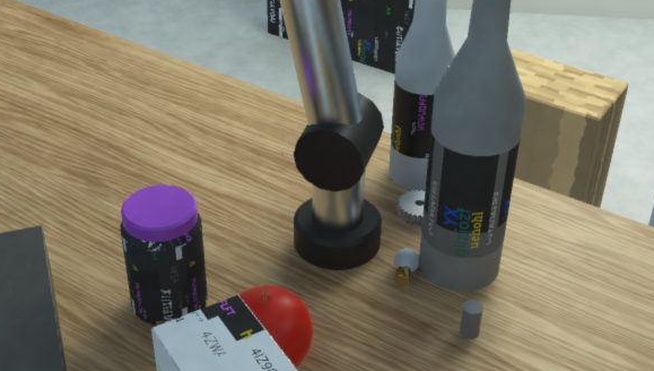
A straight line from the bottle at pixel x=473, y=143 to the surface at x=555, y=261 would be 19.5 centimeters long.
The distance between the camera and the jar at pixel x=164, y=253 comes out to 78.5 centimeters.
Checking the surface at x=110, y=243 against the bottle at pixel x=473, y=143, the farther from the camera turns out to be the surface at x=110, y=243.
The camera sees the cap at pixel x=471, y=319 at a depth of 81.9 centimeters.
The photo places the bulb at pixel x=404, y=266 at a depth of 88.2 centimeters.
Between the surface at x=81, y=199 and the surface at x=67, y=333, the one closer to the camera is the surface at x=67, y=333.
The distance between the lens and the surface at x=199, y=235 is 80.6 centimeters.
